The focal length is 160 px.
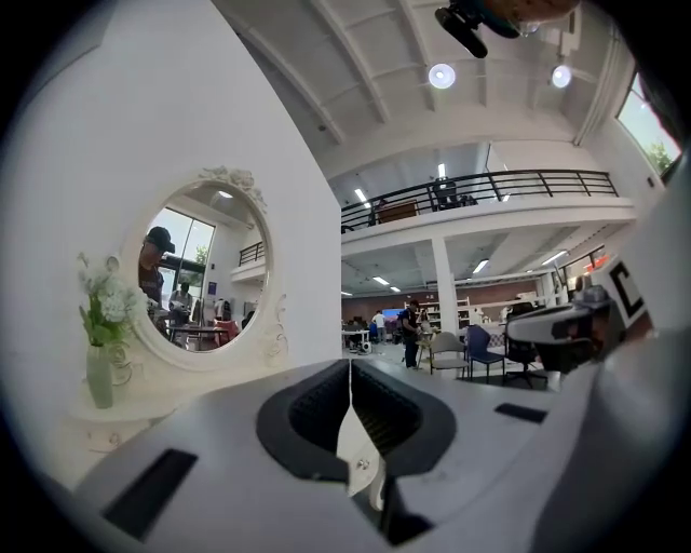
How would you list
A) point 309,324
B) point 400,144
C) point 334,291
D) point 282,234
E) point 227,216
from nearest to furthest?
point 227,216 < point 282,234 < point 309,324 < point 334,291 < point 400,144

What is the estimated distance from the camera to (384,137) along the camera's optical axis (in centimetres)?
353.5

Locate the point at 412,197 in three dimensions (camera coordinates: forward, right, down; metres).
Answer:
(3.138, 1.400, -1.713)

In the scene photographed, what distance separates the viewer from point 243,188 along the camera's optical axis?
52.3 centimetres

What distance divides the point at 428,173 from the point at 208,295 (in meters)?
5.87

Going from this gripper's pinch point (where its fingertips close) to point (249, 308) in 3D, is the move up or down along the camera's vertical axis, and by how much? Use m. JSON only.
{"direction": "down", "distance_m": 0.066}

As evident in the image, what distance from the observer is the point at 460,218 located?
241.1 cm

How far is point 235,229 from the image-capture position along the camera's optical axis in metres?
0.54

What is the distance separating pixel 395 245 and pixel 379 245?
31.9 cm

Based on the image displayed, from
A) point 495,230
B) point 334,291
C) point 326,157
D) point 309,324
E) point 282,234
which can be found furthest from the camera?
point 326,157

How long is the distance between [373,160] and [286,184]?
12.993 ft

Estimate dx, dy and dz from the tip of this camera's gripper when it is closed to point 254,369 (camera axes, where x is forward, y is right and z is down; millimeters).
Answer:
(385, -347, 285)

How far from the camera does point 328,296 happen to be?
42.63 inches

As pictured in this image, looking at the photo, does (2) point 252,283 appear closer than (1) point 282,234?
Yes

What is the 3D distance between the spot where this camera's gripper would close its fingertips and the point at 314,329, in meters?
0.84

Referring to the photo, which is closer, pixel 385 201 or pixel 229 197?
pixel 229 197

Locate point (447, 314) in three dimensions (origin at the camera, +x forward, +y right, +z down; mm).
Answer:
(2305, 1583, 604)

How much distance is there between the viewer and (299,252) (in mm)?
850

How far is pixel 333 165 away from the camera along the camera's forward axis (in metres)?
4.24

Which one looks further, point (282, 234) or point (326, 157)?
point (326, 157)

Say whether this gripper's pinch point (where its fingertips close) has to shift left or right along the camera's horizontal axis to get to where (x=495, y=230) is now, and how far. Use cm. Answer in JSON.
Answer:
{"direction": "right", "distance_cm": 250.3}

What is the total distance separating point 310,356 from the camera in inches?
31.88

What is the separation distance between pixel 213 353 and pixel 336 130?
213.52 inches

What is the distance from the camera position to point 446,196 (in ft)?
9.23

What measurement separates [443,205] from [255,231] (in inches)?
134.02

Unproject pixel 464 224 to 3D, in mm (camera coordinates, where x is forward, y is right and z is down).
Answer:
(2384, 2028, -916)

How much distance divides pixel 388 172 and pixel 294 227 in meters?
4.90
